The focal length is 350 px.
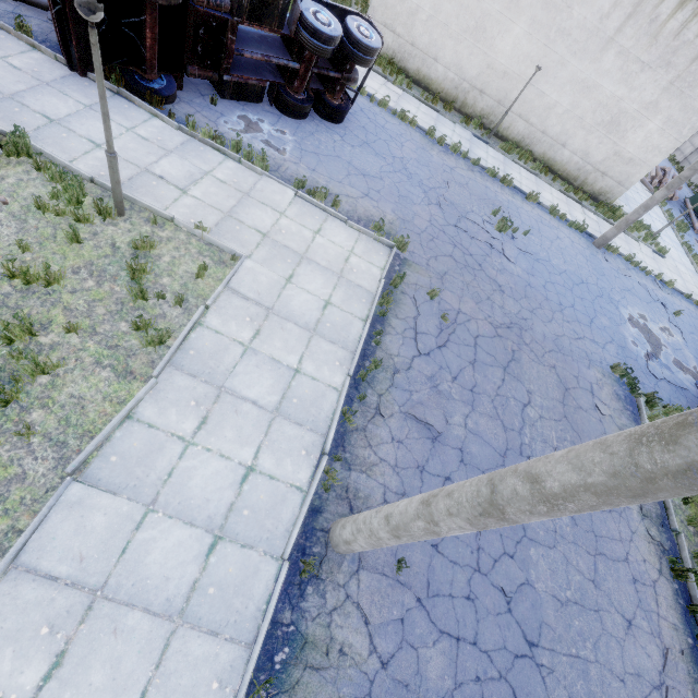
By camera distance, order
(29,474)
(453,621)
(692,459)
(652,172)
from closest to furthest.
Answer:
(692,459) → (29,474) → (453,621) → (652,172)

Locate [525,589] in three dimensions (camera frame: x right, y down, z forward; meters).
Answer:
(3.18, 4.34, 6.30)

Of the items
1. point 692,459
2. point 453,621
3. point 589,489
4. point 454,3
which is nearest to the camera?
point 692,459

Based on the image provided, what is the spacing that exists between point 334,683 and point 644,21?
24.1m

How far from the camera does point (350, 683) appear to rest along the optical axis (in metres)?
4.65

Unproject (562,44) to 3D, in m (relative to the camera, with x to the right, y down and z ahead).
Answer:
(9.59, -13.72, 15.70)

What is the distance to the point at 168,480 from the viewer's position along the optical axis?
5023 millimetres

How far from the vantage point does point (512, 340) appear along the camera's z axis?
32.9 ft

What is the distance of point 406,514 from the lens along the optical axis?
11.9 ft

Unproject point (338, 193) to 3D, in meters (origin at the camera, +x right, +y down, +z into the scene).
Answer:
(-0.31, -4.63, 10.41)

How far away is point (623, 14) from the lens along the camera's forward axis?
14.6 metres

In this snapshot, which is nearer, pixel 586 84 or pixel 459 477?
pixel 459 477

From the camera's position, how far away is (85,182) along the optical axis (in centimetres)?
709

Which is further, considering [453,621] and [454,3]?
[454,3]

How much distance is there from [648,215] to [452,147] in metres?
17.1

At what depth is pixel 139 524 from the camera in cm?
464

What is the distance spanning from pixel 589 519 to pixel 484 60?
1991cm

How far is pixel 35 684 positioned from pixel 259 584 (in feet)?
7.74

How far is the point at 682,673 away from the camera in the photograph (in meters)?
6.62

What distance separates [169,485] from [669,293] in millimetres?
22238

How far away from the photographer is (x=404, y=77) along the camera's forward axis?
650 inches

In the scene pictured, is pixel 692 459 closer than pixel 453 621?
Yes

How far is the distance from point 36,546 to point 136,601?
1.33 metres
